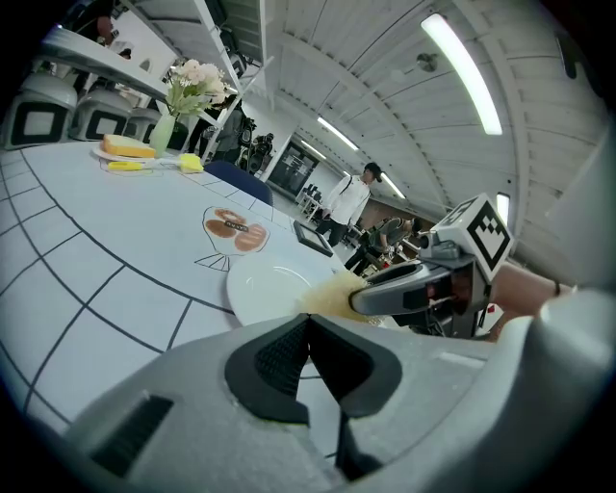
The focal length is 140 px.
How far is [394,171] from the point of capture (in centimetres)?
360.3

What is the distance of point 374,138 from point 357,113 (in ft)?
2.48

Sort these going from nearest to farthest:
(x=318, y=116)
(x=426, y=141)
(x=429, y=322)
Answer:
(x=429, y=322)
(x=426, y=141)
(x=318, y=116)

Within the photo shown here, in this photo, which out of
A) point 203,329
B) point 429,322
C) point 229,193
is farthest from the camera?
point 229,193

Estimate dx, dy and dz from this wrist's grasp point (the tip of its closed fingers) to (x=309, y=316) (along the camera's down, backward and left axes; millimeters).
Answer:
(2, 7, 7)

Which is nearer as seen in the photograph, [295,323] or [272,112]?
[295,323]

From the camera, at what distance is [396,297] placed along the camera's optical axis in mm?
121

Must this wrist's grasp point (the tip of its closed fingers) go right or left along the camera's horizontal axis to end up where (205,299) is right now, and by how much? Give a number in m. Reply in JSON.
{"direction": "left", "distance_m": 0.100}

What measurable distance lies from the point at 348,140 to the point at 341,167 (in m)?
1.21

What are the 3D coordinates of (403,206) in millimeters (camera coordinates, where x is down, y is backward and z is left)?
(-1208, -4253, -3171)

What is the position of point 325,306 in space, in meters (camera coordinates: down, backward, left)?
(0.072, -0.154, -0.020)

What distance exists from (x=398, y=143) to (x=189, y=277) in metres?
3.77

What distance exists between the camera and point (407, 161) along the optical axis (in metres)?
2.76

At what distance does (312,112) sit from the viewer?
313.1 cm

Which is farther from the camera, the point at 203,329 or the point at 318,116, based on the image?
the point at 318,116

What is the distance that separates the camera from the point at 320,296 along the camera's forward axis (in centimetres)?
16.0

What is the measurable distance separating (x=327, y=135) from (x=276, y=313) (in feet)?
15.78

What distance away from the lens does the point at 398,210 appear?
4.28 metres

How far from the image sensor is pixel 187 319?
85 mm

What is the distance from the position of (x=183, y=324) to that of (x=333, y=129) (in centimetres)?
403.3

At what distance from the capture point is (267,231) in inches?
12.50

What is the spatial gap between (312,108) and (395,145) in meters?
2.37

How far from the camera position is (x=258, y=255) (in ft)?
0.67

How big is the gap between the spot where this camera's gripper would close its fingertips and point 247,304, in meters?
0.07

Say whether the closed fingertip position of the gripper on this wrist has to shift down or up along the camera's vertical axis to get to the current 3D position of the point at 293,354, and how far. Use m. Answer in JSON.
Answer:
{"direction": "down", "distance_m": 0.021}

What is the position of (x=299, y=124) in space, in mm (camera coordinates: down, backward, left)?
(-3647, -3751, 261)

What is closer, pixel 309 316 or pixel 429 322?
pixel 309 316
